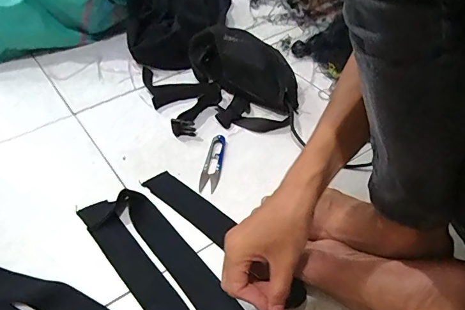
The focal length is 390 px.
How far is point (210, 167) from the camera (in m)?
0.61
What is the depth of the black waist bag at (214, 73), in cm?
69.0
